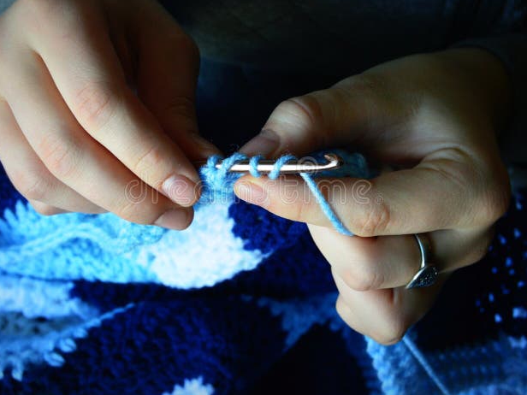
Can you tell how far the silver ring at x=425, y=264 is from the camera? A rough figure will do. 22 centimetres
